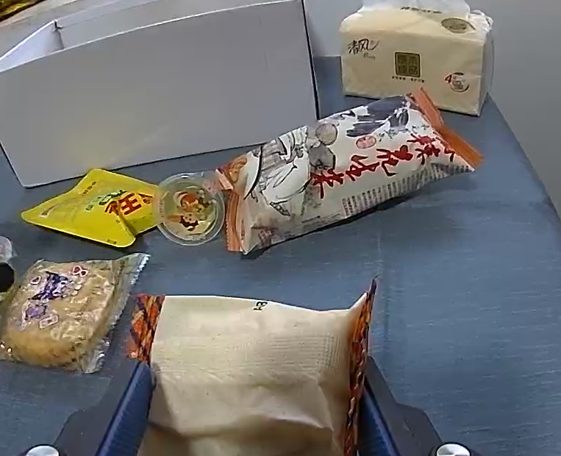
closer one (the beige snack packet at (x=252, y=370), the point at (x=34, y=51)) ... The beige snack packet at (x=252, y=370).
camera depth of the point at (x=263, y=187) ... 0.264 metres.
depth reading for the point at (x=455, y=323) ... 0.217 metres.
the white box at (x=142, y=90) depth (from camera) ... 0.337 metres.
